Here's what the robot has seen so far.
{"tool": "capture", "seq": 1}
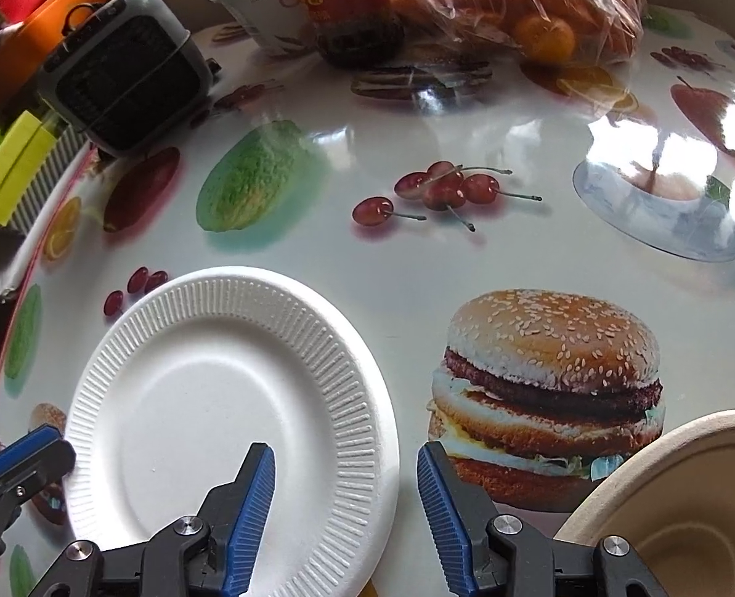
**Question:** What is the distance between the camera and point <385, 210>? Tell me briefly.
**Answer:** It's about 0.176 m away.

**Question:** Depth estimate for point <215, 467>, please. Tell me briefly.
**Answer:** Maybe 0.141 m.

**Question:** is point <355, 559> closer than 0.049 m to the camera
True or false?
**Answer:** False

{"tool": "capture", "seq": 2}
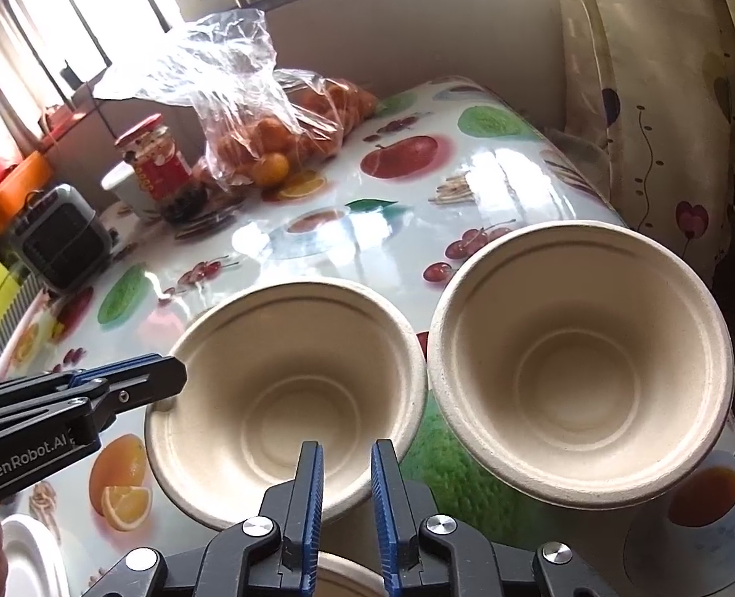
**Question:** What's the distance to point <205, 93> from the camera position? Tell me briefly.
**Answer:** It's about 0.380 m away.

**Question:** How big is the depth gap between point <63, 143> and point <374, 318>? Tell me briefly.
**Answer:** by 0.391 m

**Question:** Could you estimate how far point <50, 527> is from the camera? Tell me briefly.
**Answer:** Maybe 0.178 m.

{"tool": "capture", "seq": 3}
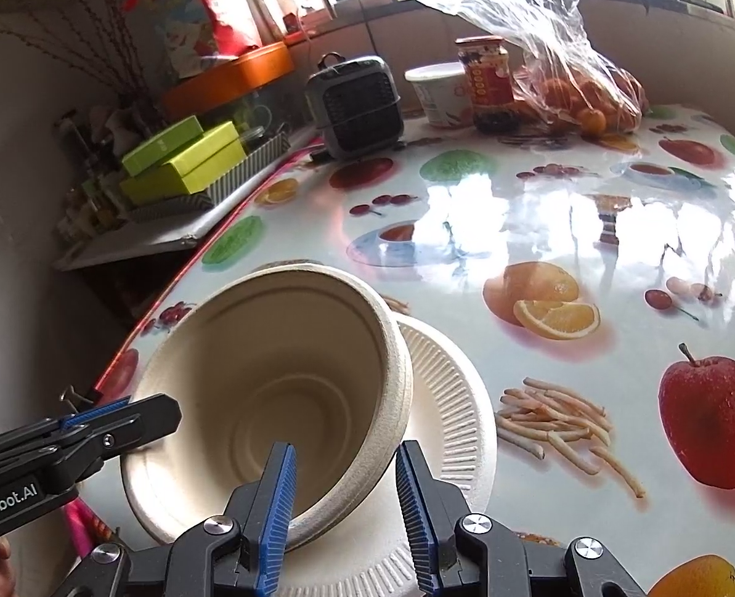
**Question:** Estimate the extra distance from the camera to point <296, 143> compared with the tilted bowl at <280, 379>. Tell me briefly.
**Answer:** The gap is 0.540 m.

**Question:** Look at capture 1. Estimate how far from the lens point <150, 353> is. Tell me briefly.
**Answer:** About 0.168 m from the camera.

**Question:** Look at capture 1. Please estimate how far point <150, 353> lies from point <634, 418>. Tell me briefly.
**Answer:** Somewhere around 0.219 m.

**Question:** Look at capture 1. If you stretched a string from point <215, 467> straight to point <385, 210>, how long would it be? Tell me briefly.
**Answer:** Close to 0.139 m.

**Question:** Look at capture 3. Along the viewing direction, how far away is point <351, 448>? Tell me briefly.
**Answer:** That's 0.151 m.

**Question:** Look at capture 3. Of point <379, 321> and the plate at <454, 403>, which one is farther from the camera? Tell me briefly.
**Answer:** Looks like the plate at <454, 403>.

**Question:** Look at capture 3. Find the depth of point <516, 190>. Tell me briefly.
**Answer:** Depth: 0.332 m.

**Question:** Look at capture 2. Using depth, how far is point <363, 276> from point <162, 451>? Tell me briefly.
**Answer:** Close to 0.169 m.

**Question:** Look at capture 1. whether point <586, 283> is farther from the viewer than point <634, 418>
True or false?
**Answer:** True

